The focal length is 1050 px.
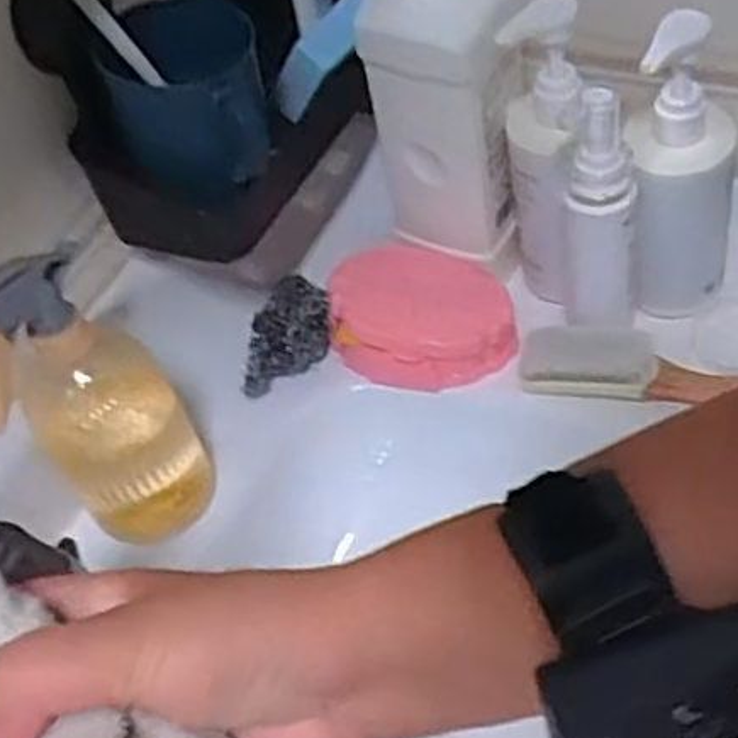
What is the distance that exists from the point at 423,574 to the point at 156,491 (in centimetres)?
39.5

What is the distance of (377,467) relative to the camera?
74.7 centimetres

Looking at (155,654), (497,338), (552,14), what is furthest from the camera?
(497,338)

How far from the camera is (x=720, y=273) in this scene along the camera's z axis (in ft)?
2.297

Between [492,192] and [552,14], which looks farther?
[492,192]

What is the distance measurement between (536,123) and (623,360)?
0.153 meters

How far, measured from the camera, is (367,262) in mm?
717

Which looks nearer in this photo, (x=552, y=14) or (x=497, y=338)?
(x=552, y=14)

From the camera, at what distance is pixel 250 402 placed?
73.2 centimetres

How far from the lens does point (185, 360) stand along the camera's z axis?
724mm

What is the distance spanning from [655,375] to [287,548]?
28.4 centimetres

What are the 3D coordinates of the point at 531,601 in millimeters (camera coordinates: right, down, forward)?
(46, 65, 287)

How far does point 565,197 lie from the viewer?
25.37 inches

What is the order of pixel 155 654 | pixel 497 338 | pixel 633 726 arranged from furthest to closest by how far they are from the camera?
pixel 497 338
pixel 155 654
pixel 633 726

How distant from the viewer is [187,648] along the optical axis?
0.287 meters

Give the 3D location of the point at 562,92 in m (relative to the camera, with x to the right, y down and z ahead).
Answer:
(0.117, -0.161, 0.646)

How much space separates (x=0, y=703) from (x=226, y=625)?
0.060m

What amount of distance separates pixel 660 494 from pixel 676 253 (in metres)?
0.424

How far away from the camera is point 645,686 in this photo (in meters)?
0.255

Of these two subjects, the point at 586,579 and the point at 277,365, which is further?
the point at 277,365

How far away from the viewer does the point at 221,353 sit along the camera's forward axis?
732 mm

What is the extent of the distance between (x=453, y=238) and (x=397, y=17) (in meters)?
0.155

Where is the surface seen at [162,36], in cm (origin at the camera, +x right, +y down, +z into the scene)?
(-11.0, -17.9, 63.8)
